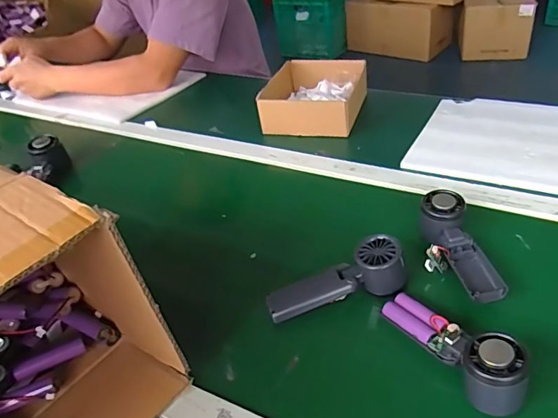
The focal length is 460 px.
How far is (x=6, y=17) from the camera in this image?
146.4 centimetres

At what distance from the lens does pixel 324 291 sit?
1.705 feet

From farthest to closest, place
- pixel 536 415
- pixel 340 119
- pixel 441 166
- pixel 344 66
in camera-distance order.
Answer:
pixel 344 66, pixel 340 119, pixel 441 166, pixel 536 415

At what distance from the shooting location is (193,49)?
1.110 m

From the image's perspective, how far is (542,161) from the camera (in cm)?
67.6

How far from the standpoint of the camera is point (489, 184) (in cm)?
65.6

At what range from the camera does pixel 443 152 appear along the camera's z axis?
29.22 inches

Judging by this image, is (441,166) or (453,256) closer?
(453,256)

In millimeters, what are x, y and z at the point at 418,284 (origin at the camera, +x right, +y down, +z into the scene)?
(174, 94, 552)

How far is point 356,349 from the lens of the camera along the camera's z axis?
57.0 cm

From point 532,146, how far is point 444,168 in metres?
0.154

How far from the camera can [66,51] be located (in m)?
1.307

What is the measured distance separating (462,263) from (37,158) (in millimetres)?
740

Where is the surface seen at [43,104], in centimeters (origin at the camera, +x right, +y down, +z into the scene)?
(-53.9, -24.1, 113.5)

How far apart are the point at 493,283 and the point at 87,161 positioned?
0.773 metres

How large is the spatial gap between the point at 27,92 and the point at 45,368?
85.2 centimetres

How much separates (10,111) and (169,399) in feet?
3.354

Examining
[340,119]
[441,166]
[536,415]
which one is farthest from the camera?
[340,119]

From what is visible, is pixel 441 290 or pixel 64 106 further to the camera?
pixel 64 106

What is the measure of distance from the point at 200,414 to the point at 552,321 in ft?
1.381

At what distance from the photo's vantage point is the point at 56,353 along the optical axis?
1.610ft

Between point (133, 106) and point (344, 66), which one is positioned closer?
point (344, 66)

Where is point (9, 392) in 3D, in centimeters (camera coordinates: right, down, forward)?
(-25.7, 17.7, 46.4)
